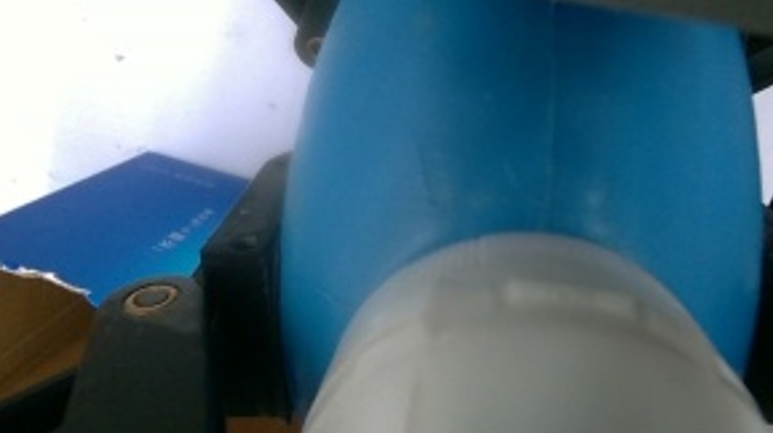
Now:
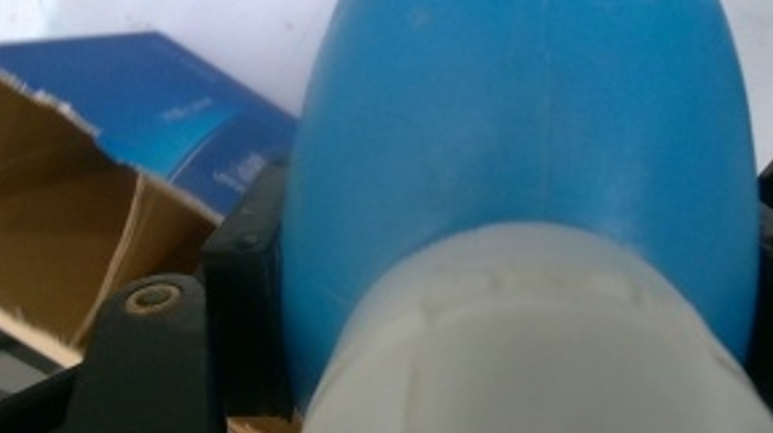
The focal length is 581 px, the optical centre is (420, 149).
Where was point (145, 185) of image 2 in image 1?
hidden
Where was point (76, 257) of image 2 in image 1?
hidden
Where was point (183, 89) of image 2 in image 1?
[181, 206]
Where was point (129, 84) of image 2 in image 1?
[121, 221]
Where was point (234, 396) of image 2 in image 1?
on the gripper
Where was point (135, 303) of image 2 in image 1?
on the gripper
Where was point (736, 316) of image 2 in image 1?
on the gripper
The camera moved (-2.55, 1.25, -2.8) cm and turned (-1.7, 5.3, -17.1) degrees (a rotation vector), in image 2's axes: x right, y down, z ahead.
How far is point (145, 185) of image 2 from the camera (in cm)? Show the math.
In image 1: hidden, so can't triangulate
Depth ≈ 24.3 cm
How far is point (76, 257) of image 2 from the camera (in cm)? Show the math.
In image 1: hidden, so can't triangulate
Depth ≈ 31.2 cm
